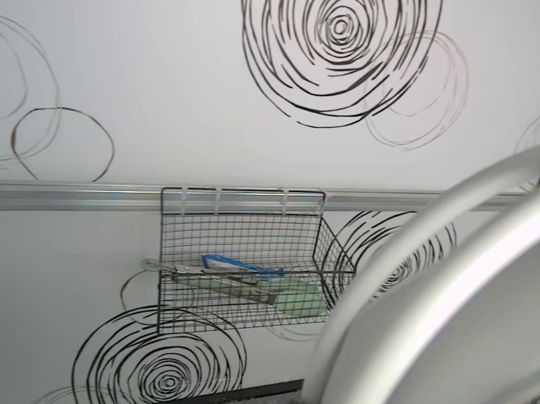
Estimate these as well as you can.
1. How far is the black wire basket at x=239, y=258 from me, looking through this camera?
651 millimetres.
